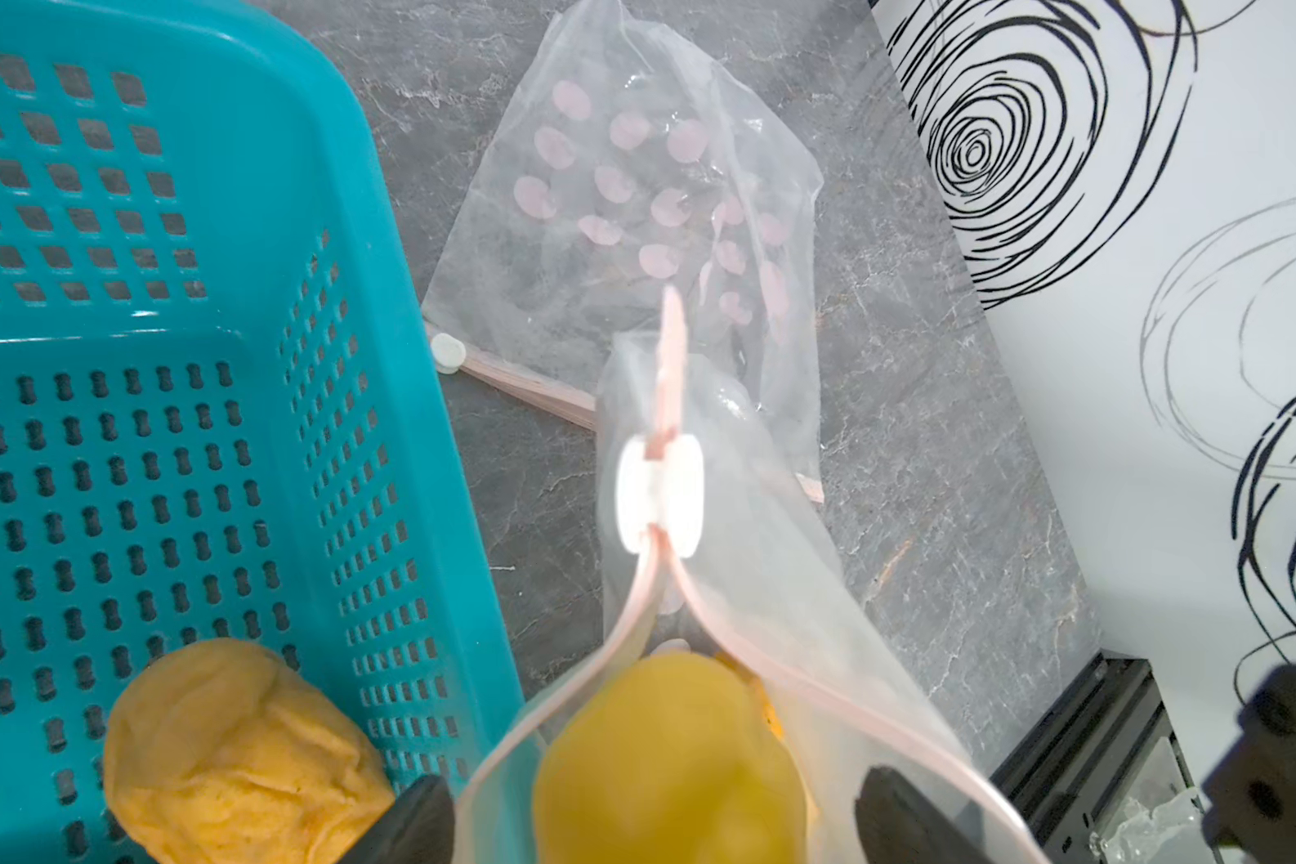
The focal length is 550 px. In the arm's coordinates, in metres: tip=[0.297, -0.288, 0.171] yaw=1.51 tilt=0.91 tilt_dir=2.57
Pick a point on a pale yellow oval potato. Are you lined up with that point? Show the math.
Pale yellow oval potato: at (245, 778)
Spot straight below the gripper: (445, 728)
Offset right in the picture: about -0.064 m
Offset up in the picture: about -0.005 m
Picture right, in the arm's axes = (cos(yaw), sin(yaw)) = (cos(1.51), sin(1.51)) = (0.061, 0.998)
Picture up, in the arm's axes = (-sin(yaw), cos(yaw)) = (-0.998, 0.061)
Move = offset right * picture right + offset up * picture up = -0.064 * (0.061, 0.998) + (-0.005) * (-0.998, 0.061) = (0.001, -0.064) m
Goal = tip + move = (0.297, -0.288) + (0.001, -0.064) = (0.298, -0.352) m
Length of the move = sqrt(0.001^2 + (-0.064)^2) = 0.064 m
Lined up (within 0.02 m)? 0.064 >= 0.02, so no
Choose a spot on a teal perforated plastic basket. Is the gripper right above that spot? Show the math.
Teal perforated plastic basket: at (163, 451)
Spot straight below the gripper: (445, 728)
Offset right in the picture: about -0.108 m
Offset up in the picture: about 0.093 m
Picture right, in the arm's axes = (cos(yaw), sin(yaw)) = (cos(1.51), sin(1.51)) = (0.061, 0.998)
Picture up, in the arm's axes = (-sin(yaw), cos(yaw)) = (-0.998, 0.061)
Move = offset right * picture right + offset up * picture up = -0.108 * (0.061, 0.998) + 0.093 * (-0.998, 0.061) = (-0.099, -0.102) m
Goal = tip + move = (0.297, -0.288) + (-0.099, -0.102) = (0.198, -0.390) m
Length of the move = sqrt((-0.099)^2 + (-0.102)^2) = 0.142 m
Lined up (within 0.02 m)? 0.142 >= 0.02, so no
